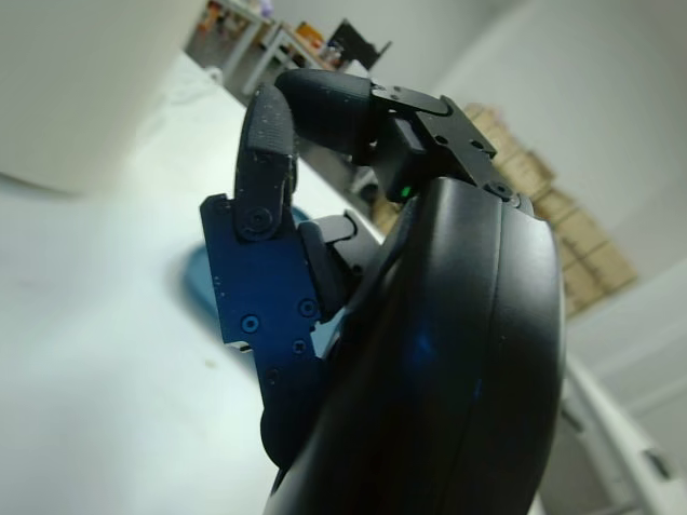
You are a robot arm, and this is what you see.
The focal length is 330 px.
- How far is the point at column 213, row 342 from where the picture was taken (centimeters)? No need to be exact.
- About 22 centimeters.
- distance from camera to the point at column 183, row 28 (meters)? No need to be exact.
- About 0.17 meters.
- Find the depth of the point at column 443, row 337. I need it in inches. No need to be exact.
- About 2 inches.
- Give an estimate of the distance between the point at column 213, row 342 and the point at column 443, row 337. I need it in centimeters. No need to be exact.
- About 21 centimeters.
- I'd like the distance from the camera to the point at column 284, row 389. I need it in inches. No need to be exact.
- About 3 inches.
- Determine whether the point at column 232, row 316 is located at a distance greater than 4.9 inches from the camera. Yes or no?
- No.
